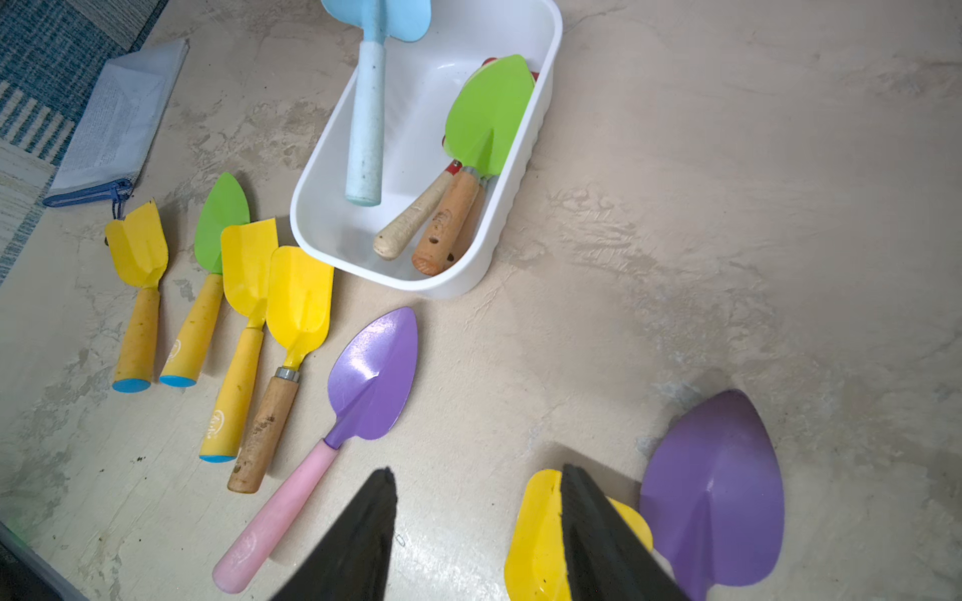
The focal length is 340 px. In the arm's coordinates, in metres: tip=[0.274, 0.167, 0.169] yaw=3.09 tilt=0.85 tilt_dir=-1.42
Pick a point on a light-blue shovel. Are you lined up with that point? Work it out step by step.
Light-blue shovel: at (399, 19)
Going straight down, the gripper lands at: (525, 457)
Error right in the picture: about -0.073 m
Error up in the picture: about 0.281 m
Picture right, in the arm's axes = (cos(yaw), sin(yaw)) = (cos(3.09), sin(3.09)) = (-0.999, 0.052)
Picture up, in the arm's axes = (-sin(yaw), cos(yaw)) = (-0.052, -0.999)
Move = error right * picture right + error up * picture up = -0.073 * (-0.999, 0.052) + 0.281 * (-0.052, -0.999) = (0.058, -0.285) m
Target = tip + move = (0.274, 0.167) + (0.058, -0.285) = (0.332, -0.118) m
Distance to move = sqrt(0.058^2 + (-0.285)^2) = 0.291 m
Lined up (within 0.02 m)? 0.291 >= 0.02, so no
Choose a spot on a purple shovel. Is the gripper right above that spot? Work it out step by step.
Purple shovel: at (372, 372)
Going straight down, the gripper lands at: (525, 457)
Error right in the picture: about -0.123 m
Error up in the picture: about 0.058 m
Picture right, in the arm's axes = (cos(yaw), sin(yaw)) = (cos(3.09), sin(3.09)) = (-0.999, 0.052)
Picture up, in the arm's axes = (-sin(yaw), cos(yaw)) = (-0.052, -0.999)
Move = error right * picture right + error up * picture up = -0.123 * (-0.999, 0.052) + 0.058 * (-0.052, -0.999) = (0.120, -0.064) m
Target = tip + move = (0.274, 0.167) + (0.120, -0.064) = (0.394, 0.103) m
Distance to move = sqrt(0.120^2 + (-0.064)^2) = 0.136 m
Lined up (within 0.02 m)? 0.136 >= 0.02, so no
